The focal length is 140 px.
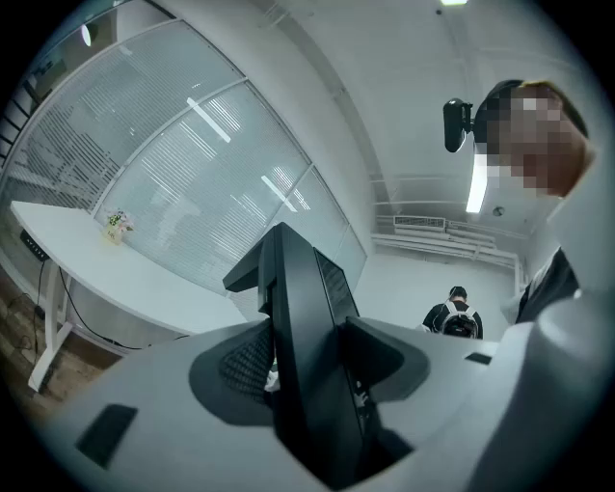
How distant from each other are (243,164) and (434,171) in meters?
2.49

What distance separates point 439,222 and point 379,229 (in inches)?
49.01

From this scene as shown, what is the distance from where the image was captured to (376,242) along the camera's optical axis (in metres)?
2.78

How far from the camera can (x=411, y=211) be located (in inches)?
97.23

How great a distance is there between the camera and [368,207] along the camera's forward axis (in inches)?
101.27

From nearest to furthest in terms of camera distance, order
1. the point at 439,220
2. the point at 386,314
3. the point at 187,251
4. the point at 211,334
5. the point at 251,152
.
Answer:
the point at 211,334
the point at 187,251
the point at 251,152
the point at 439,220
the point at 386,314

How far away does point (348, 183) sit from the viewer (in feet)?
6.54

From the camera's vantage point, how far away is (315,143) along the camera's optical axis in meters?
1.44

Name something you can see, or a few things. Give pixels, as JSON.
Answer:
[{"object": "telephone", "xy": [307, 337]}]

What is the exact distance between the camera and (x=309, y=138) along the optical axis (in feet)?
4.48

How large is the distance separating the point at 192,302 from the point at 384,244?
2.98 metres

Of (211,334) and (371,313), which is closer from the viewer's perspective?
(211,334)

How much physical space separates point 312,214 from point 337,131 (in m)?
1.27

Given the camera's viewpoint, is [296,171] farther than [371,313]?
No

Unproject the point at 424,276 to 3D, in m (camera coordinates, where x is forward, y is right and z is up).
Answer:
(2.275, 2.199, -0.572)

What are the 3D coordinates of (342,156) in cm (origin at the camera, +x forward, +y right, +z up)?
(181.2, 49.0, 124.5)

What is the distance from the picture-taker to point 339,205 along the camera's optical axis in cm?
190.3

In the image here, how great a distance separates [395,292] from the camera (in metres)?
2.35
